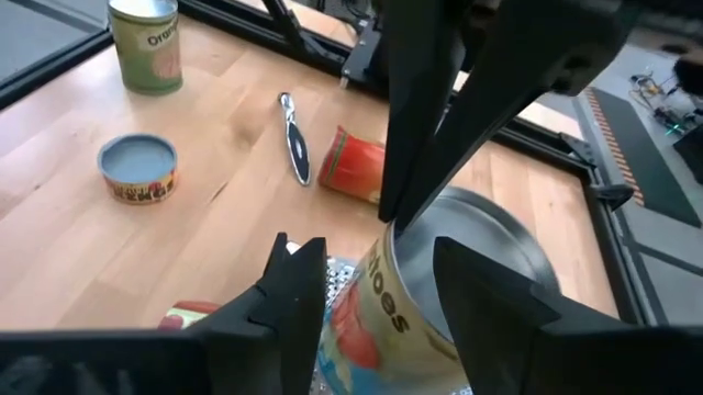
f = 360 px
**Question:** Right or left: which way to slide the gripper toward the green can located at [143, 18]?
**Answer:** left

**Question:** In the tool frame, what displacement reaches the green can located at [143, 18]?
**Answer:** left 22.1 cm, up 9.8 cm, forward 30.1 cm

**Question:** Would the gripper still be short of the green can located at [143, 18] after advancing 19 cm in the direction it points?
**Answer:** yep

